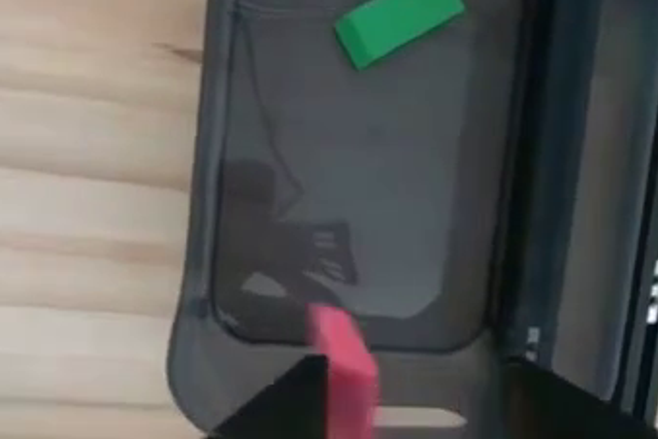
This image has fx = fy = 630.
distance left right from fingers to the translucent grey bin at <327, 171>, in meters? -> 0.025 meters left.
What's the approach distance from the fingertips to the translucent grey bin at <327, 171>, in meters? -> Approximately 0.151 meters.
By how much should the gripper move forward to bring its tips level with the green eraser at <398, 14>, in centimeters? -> Approximately 16.9 centimeters.
